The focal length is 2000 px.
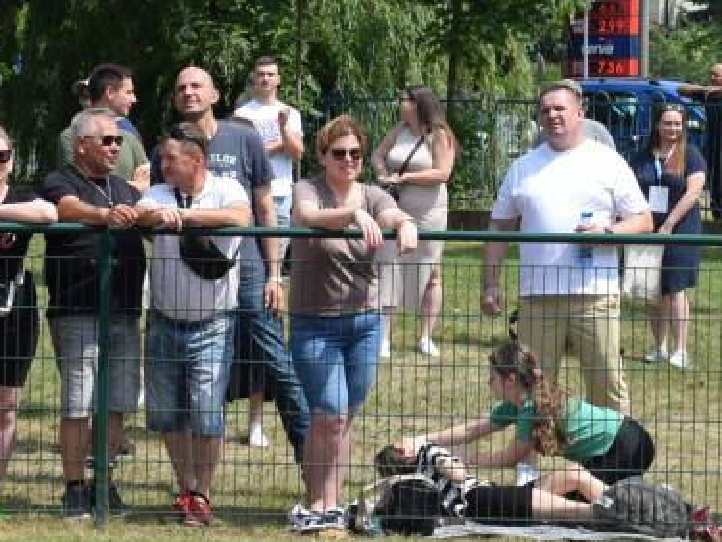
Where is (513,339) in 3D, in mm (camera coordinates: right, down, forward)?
(686, 306, 8995)

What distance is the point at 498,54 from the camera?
949 inches

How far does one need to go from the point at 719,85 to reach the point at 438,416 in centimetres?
1308

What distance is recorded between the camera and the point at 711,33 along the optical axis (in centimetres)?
2157

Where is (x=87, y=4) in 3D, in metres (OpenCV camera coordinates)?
(-3.07, -2.99, 22.54)

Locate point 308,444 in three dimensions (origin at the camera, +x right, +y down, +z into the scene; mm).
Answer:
(-239, 791, 9206)

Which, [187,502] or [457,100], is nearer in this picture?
[187,502]

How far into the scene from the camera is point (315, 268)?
355 inches

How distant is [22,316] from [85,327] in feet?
0.96

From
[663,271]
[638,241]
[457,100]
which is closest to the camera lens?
[638,241]

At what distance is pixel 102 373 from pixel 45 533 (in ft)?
2.44

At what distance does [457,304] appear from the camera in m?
9.05

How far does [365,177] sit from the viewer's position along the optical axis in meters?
22.0

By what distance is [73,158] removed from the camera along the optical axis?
9545mm

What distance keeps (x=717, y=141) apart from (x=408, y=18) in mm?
4203

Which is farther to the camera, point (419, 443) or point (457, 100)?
point (457, 100)

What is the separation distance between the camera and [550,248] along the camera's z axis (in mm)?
9117

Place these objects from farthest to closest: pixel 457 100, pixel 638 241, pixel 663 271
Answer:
pixel 457 100, pixel 663 271, pixel 638 241

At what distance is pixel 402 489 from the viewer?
9.00m

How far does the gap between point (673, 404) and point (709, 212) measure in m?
12.5

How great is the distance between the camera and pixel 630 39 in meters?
25.2

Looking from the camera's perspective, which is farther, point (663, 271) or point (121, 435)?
point (663, 271)

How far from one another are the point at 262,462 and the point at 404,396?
93cm
